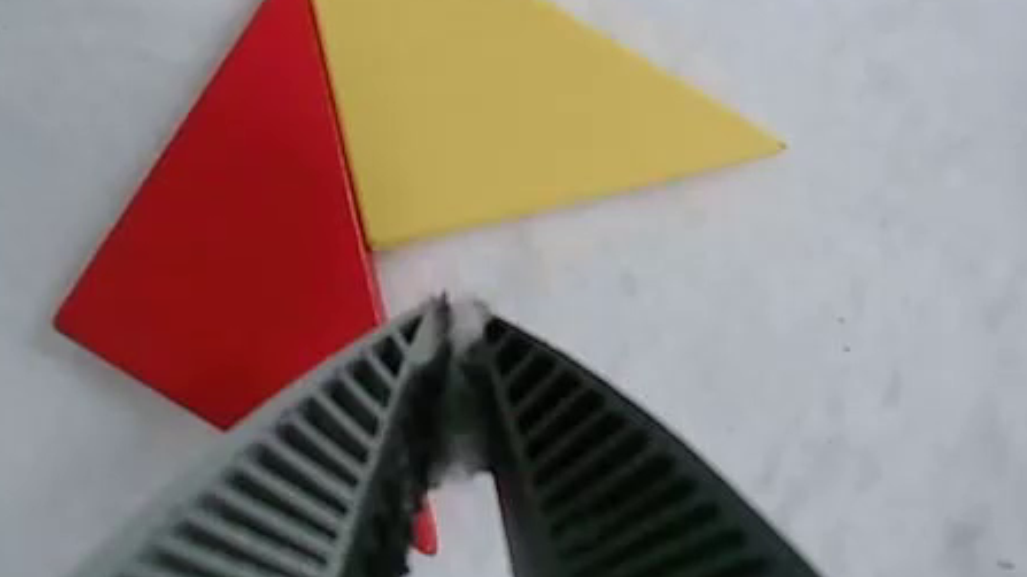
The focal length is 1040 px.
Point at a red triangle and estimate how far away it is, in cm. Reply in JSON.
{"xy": [233, 231], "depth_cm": 15.9}
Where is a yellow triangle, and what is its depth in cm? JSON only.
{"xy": [476, 79], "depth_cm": 15.6}
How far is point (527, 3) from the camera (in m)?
0.159
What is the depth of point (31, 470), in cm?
15.9
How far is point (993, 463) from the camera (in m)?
0.158
